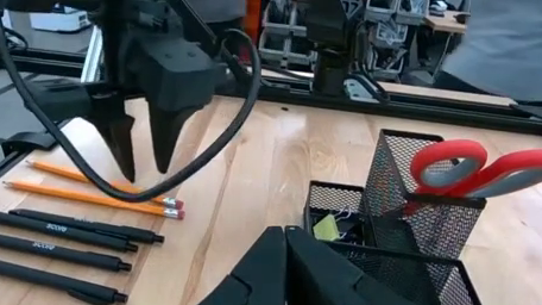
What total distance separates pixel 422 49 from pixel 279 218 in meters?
2.183

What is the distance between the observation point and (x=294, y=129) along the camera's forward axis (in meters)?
0.558

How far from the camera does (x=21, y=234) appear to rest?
31.0 cm

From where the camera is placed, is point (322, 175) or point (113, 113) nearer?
point (113, 113)

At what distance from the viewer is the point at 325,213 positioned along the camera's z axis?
36.2 cm

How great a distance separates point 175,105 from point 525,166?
22.5cm

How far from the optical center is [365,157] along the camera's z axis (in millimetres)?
508

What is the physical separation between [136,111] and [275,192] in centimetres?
26.4

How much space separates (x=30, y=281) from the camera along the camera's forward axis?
0.875 feet

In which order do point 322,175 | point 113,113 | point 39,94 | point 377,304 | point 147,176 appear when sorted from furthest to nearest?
1. point 322,175
2. point 147,176
3. point 113,113
4. point 39,94
5. point 377,304

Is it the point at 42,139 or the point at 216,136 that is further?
the point at 216,136

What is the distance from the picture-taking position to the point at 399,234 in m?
0.288

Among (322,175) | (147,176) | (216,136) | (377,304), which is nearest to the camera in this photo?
(377,304)

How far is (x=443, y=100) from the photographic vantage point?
69.3 cm

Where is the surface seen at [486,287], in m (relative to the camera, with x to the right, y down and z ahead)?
(0.182, 0.115, 0.328)

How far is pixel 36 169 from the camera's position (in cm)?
39.3

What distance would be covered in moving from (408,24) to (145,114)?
1.826 m

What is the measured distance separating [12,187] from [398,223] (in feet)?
1.183

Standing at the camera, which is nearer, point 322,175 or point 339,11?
point 322,175

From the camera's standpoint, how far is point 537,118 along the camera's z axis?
655 mm

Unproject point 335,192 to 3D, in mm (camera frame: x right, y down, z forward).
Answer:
(61, 39, 371)

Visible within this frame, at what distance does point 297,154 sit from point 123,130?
0.240 m

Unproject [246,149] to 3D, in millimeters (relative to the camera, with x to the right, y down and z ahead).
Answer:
(-32, -3, 488)
